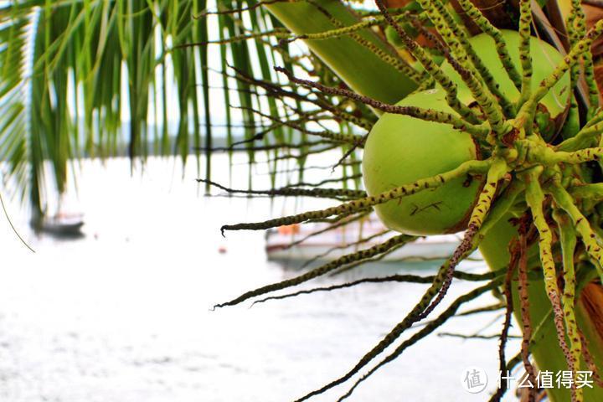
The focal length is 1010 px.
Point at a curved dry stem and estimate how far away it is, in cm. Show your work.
Position in the image: (368, 200)
Edges: (223, 233), (489, 165)
Size in pixels = √((489 − 223)² + (233 − 165)²) = 275 px
True size ≈ 33.6 cm
Depth = focal length × true size ÷ size in pixels = 1010 × 33.6 ÷ 275 = 123.4 cm
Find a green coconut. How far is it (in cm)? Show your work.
Position in the image: (420, 161)
Edges: (406, 97), (433, 233)
Size in pixels = √((433 − 406)² + (233 − 97)²) = 139 px
True size ≈ 18.4 cm
Depth = focal length × true size ÷ size in pixels = 1010 × 18.4 ÷ 139 = 133.7 cm
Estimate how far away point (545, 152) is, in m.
1.27
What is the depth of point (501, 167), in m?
1.26
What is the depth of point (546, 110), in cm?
135.1
